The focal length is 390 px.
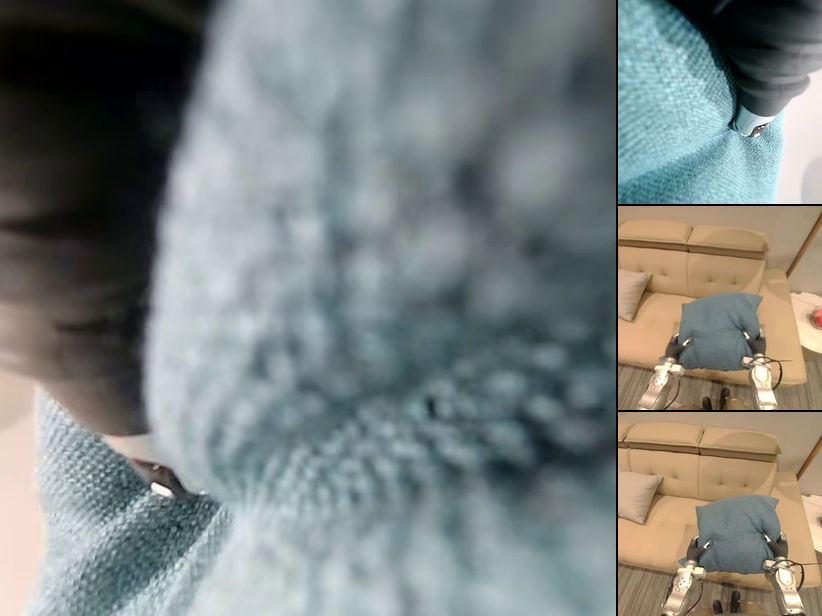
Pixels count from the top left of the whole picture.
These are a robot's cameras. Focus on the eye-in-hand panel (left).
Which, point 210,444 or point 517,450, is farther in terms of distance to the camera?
point 210,444

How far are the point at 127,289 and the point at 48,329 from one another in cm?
1.7

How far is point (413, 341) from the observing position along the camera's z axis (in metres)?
0.05

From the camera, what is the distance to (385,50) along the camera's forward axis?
4.4cm

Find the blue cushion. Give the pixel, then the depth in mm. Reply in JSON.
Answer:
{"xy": [444, 321], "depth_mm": 50}

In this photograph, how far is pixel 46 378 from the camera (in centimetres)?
7.3

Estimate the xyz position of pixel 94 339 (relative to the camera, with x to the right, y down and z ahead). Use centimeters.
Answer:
(-3.8, 0.6, 7.1)

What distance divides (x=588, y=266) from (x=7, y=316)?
87 mm

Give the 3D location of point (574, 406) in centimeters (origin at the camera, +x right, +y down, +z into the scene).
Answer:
(3.2, 1.2, 4.5)

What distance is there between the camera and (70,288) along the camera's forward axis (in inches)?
2.52

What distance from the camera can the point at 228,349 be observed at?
0.06 m

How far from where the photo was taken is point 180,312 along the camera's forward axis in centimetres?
6.6

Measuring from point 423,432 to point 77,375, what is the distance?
60 mm

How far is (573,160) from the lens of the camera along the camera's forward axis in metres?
0.04

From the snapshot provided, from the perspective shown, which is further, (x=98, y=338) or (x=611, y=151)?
(x=98, y=338)

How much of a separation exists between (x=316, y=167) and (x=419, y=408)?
0.04 meters

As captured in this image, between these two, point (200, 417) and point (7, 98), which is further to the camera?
point (200, 417)

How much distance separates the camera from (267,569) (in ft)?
0.21
